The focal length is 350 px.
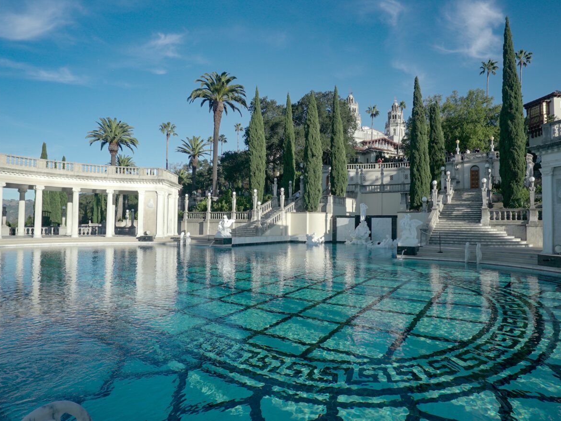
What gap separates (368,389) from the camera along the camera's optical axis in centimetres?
415

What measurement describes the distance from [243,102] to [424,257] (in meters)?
32.7

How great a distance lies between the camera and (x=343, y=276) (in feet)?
41.7

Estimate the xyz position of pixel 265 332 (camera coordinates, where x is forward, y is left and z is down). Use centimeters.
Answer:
(642, 26, 221)

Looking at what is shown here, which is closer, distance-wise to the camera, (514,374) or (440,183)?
(514,374)

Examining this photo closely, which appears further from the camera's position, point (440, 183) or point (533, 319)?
point (440, 183)

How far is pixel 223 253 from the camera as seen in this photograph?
833 inches

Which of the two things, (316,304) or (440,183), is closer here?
(316,304)

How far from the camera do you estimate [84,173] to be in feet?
103

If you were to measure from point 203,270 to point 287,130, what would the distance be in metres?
27.2

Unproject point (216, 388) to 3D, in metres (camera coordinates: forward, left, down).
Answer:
(4.29, 0.77, 2.15)

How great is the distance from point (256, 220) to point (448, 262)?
18.8m

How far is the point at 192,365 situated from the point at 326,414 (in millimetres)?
2130

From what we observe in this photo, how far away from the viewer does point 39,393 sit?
4153 mm

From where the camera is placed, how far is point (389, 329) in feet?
21.2

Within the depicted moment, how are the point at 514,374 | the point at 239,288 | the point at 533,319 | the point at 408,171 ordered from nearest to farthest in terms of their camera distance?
1. the point at 514,374
2. the point at 533,319
3. the point at 239,288
4. the point at 408,171

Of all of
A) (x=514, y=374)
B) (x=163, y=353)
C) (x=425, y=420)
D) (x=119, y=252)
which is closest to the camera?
(x=425, y=420)

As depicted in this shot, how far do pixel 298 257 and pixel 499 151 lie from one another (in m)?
20.8

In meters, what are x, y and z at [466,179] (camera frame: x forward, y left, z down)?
(39.98, -21.65, -3.58)

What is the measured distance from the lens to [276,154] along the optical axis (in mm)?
48747

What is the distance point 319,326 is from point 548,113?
2071 inches

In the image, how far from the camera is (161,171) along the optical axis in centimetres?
3325

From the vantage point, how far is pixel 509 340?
578cm
